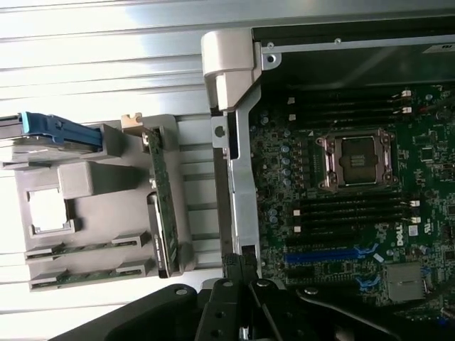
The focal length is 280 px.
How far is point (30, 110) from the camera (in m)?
0.369
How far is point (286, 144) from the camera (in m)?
0.352
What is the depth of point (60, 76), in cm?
36.9
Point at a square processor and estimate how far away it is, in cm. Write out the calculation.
Location: (357, 158)
Edges: (324, 163), (390, 158)
Span in the image = sqrt((390 - 324)^2 + (163 - 158)^2) = 66 px
True span: about 8.5 cm
Distance from the camera = focal length * true span / span in the image = 280 * 8.5 / 66 = 36.1 cm
